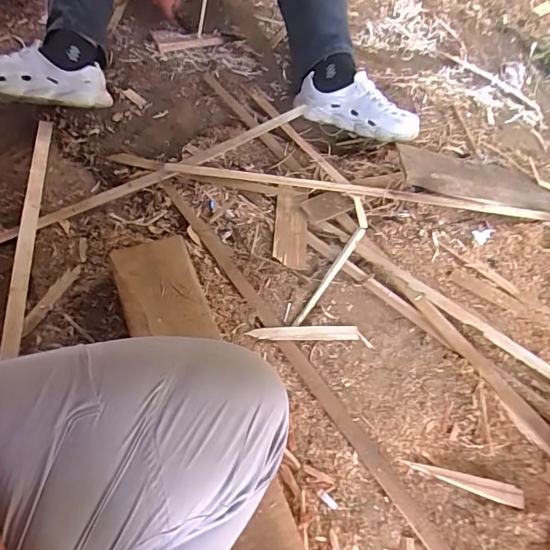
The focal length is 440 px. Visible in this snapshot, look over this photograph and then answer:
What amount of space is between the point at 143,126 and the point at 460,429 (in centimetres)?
83.2

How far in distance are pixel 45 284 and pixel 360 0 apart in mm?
1228

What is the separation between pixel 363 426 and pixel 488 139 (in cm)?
76.3

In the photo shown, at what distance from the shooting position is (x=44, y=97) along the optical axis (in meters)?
0.910

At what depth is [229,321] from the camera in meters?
0.702

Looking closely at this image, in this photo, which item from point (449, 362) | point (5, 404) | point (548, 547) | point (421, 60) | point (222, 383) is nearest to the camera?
point (5, 404)

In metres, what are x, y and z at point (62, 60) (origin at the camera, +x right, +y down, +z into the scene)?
(-0.430, -0.433, 0.900)

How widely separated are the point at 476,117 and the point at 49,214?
99.7 cm

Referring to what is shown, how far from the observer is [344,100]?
94.5 cm

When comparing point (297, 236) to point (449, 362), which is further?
point (297, 236)

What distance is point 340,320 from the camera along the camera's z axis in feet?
2.389

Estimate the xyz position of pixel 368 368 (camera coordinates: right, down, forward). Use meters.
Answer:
(0.147, 0.147, 0.696)

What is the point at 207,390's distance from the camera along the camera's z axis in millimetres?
396

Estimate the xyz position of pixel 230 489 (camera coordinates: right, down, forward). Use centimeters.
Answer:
(-3.8, 18.4, 38.2)

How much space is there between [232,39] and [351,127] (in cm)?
46.6

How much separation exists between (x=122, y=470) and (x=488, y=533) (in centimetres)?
50.2

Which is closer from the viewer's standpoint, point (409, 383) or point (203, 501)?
point (203, 501)

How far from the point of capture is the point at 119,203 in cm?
82.5

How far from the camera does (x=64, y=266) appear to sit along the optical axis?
74.9 centimetres

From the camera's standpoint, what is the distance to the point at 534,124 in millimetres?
1219

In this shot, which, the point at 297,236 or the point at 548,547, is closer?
the point at 548,547

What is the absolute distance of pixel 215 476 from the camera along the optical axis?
37.3 cm

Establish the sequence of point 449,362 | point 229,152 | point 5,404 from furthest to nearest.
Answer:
1. point 229,152
2. point 449,362
3. point 5,404
